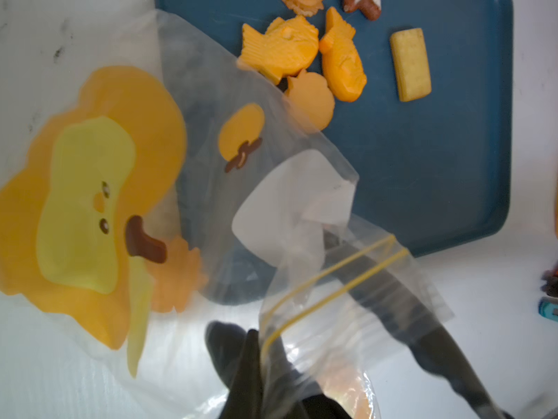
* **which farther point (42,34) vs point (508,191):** point (508,191)
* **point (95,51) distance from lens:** 13 cm
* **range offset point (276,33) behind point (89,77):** 3 cm
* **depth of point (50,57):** 12 cm
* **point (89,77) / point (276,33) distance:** 12 cm
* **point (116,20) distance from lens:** 13 cm
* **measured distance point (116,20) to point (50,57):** 4 cm
